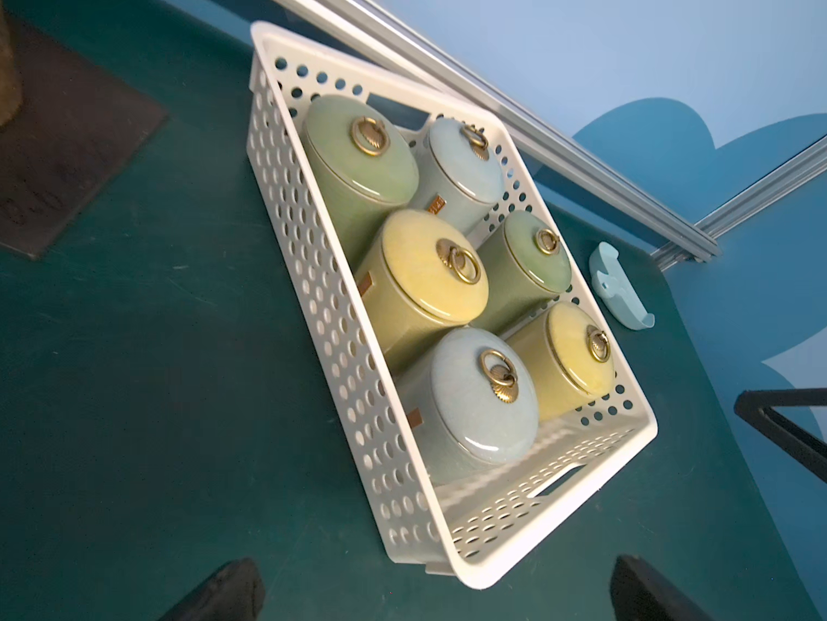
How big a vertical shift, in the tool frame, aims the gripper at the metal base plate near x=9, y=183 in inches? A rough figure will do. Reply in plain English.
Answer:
It's 3 in up.
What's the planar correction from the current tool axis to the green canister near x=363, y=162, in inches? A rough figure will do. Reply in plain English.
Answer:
The gripper should go 2 in left and 3 in up.
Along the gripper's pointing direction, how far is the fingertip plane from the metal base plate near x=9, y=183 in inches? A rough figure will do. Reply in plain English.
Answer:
6 in.
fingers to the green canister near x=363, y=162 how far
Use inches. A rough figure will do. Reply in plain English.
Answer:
8 in, roughly.
